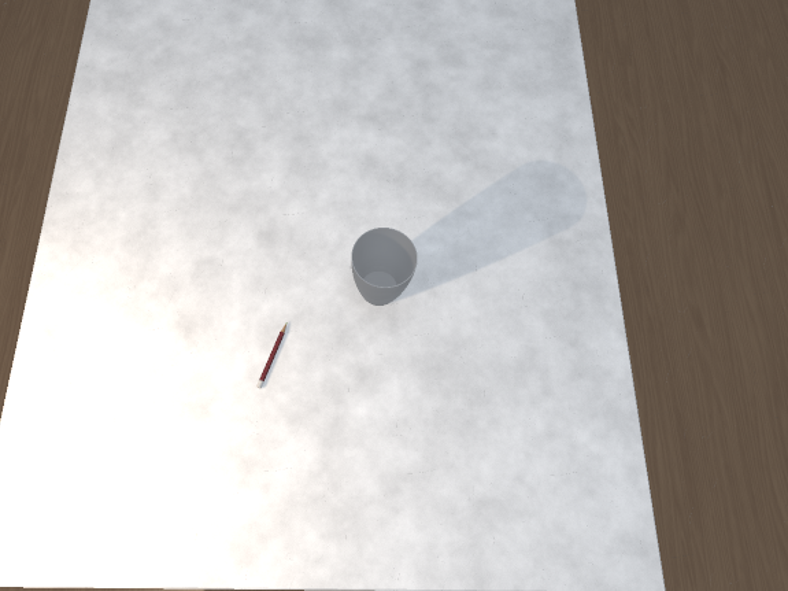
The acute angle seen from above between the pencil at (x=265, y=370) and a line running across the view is 71°.
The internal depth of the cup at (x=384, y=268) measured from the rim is 11.1 cm.
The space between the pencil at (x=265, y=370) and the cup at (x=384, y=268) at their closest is 11.4 cm.
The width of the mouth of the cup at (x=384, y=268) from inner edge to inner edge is 8.7 cm.
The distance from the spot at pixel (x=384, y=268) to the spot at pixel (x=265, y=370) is 23.2 cm.
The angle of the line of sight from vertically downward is 22°.
